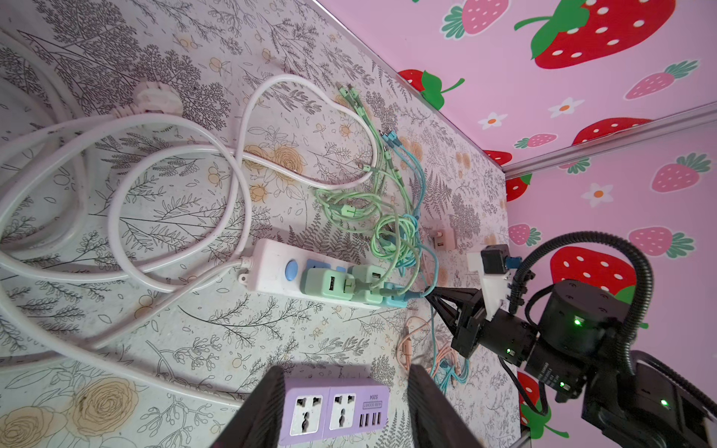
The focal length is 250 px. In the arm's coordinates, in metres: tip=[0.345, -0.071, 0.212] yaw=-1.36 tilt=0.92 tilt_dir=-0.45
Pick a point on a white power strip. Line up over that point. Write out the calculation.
White power strip: pixel (267, 279)
Going straight down, the gripper lands at: (224, 322)
Error right in the image ≈ 0.029 m
Error up in the image ≈ 0.039 m
Image right, in the arm's axes = (cos(yaw), sin(yaw)) = (cos(-1.36), sin(-1.36)) = (0.209, -0.978)
Image up, in the arm's axes = (-sin(yaw), cos(yaw)) = (0.978, 0.209)
Move = error right × image right + error up × image up = 0.029 × (0.209, -0.978) + 0.039 × (0.978, 0.209) = (0.044, -0.020) m
Goal = tip + move = (0.345, -0.071) + (0.044, -0.020) = (0.389, -0.091) m
Distance to move = √(0.044² + (-0.020)²) = 0.048 m
Lined up already (within 0.02 m)? 0.048 ≥ 0.02, so no
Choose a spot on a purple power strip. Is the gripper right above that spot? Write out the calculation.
Purple power strip: pixel (332, 408)
Going straight down, the gripper lands at: (224, 322)
Error right in the image ≈ 0.113 m
Error up in the image ≈ -0.091 m
Image right, in the arm's axes = (cos(yaw), sin(yaw)) = (cos(-1.36), sin(-1.36)) = (0.209, -0.978)
Image up, in the arm's axes = (-sin(yaw), cos(yaw)) = (0.978, 0.209)
Move = error right × image right + error up × image up = 0.113 × (0.209, -0.978) + (-0.091) × (0.978, 0.209) = (-0.065, -0.130) m
Goal = tip + move = (0.345, -0.071) + (-0.065, -0.130) = (0.280, -0.201) m
Distance to move = √((-0.065)² + (-0.130)²) = 0.145 m
Lined up (within 0.02 m)? 0.145 ≥ 0.02, so no
